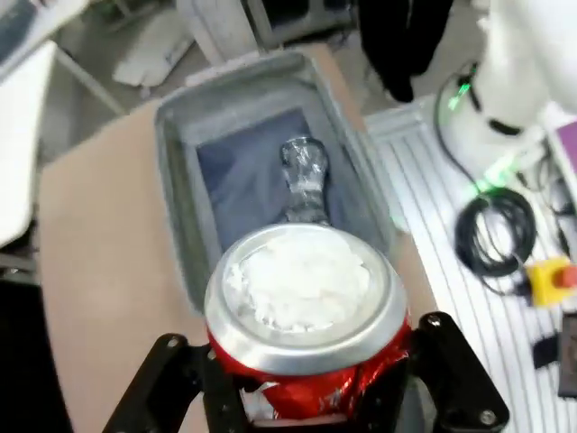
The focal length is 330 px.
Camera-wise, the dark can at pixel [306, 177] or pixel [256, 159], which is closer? The dark can at pixel [306, 177]
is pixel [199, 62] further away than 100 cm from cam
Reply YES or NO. YES
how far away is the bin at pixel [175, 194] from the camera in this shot About 38.5 cm
